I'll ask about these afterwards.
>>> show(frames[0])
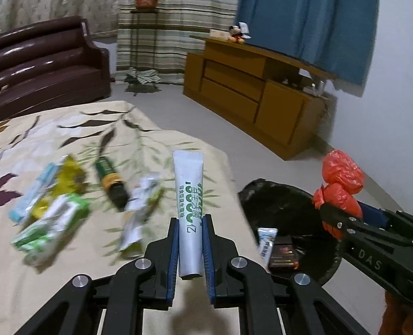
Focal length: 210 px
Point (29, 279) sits 0.1m from the camera.
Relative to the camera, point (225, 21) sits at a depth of 1.9m.
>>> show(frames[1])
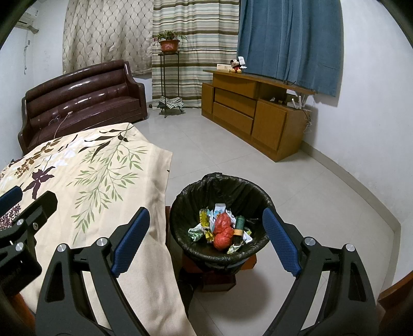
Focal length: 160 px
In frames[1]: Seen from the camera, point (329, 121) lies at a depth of 1.2m.
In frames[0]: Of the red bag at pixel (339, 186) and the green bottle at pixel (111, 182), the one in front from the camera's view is the red bag.
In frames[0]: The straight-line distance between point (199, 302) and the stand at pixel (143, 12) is 2.4m.
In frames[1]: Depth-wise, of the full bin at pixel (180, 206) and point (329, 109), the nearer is the full bin at pixel (180, 206).
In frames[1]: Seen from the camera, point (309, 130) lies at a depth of 1.4m.
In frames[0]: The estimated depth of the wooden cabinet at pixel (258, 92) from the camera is 1.4m.
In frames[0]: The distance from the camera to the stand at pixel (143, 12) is 1.6m.
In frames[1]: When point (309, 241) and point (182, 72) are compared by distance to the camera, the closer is point (309, 241).
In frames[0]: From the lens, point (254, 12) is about 1.6m away.
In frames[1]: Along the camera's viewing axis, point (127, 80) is 2.0m out.
